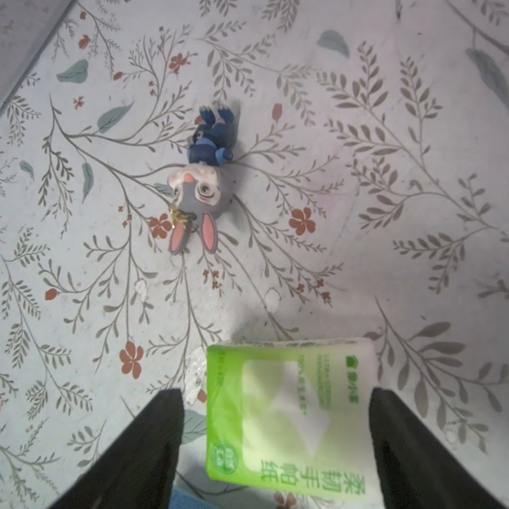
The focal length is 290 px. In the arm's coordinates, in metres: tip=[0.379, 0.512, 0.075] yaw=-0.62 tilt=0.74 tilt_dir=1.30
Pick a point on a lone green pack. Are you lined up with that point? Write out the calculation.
Lone green pack: pixel (291, 416)
Going straight down, the gripper lands at: (293, 392)
Offset right in the picture ≈ -0.001 m
Offset up in the picture ≈ -0.008 m
Picture right, in the arm's axes = (cos(yaw), sin(yaw)) = (cos(-0.62), sin(-0.62)) = (0.814, -0.581)
Picture up, in the arm's axes = (-sin(yaw), cos(yaw)) = (0.581, 0.814)
Move = offset right × picture right + offset up × picture up = -0.001 × (0.814, -0.581) + (-0.008) × (0.581, 0.814) = (-0.005, -0.006) m
New position = tip + move = (0.379, 0.512) + (-0.005, -0.006) = (0.374, 0.506) m
Distance to move = √((-0.005)² + (-0.006)²) = 0.008 m
Lined up (within 0.02 m)? 0.008 < 0.02, so yes
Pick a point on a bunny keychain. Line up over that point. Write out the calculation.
Bunny keychain: pixel (199, 184)
Going straight down, the gripper lands at: (293, 392)
Offset right in the picture ≈ -0.048 m
Offset up in the picture ≈ 0.086 m
Picture right, in the arm's axes = (cos(yaw), sin(yaw)) = (cos(-0.62), sin(-0.62)) = (0.814, -0.581)
Picture up, in the arm's axes = (-sin(yaw), cos(yaw)) = (0.581, 0.814)
Move = offset right × picture right + offset up × picture up = -0.048 × (0.814, -0.581) + 0.086 × (0.581, 0.814) = (0.011, 0.098) m
New position = tip + move = (0.379, 0.512) + (0.011, 0.098) = (0.390, 0.610) m
Distance to move = √(0.011² + 0.098²) = 0.099 m
Lined up already (within 0.02 m)? 0.099 ≥ 0.02, so no
